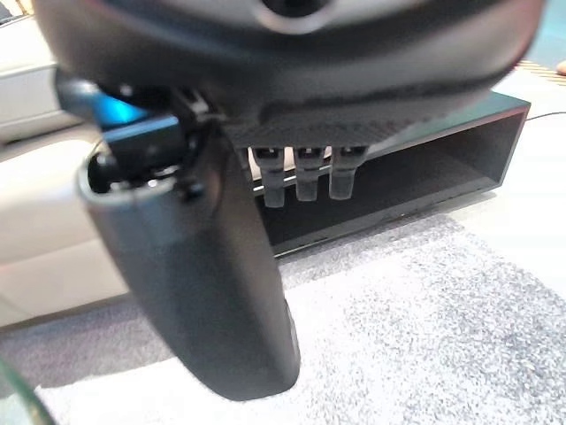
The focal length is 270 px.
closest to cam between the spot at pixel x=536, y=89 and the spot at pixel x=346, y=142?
It's the spot at pixel x=346, y=142.
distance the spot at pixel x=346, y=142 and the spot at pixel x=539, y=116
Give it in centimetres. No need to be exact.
It comes to 119 cm.
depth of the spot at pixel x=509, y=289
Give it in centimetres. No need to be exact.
Depth: 46 cm.
